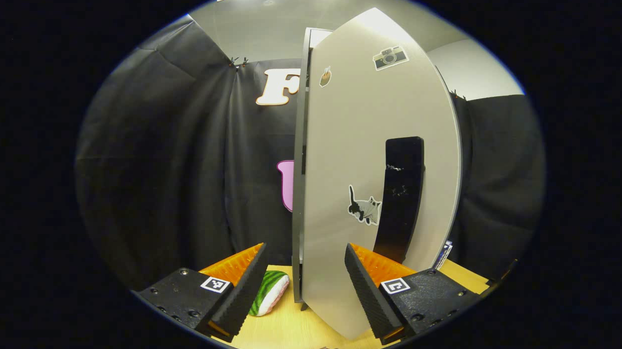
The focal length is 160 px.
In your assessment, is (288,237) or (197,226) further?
(288,237)

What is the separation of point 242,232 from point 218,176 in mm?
329

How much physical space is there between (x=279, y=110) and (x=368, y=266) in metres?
0.74

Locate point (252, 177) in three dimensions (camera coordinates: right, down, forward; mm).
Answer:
(-263, 15, 676)

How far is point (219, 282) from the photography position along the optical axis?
5.7cm

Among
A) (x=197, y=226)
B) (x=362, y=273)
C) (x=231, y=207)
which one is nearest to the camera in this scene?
(x=362, y=273)

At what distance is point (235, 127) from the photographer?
25.93 inches

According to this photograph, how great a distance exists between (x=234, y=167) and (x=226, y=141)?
14.6cm

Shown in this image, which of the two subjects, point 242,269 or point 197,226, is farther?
point 197,226

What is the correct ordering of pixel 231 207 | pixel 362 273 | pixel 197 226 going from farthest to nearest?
pixel 231 207, pixel 197 226, pixel 362 273

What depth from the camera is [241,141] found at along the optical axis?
0.67 meters

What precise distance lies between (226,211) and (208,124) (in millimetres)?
459

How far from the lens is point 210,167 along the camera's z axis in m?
0.57

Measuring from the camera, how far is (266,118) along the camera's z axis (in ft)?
2.22

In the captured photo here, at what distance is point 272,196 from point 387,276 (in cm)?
65.7

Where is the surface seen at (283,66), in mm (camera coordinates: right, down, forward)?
(-158, -712, 708)

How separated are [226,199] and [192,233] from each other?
0.853 feet

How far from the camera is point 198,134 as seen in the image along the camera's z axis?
19.16 inches

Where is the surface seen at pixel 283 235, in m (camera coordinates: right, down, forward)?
(-0.134, 0.335, 0.711)

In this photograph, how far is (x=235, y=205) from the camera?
670mm

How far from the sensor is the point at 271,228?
2.295 feet

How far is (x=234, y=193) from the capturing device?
26.30 inches
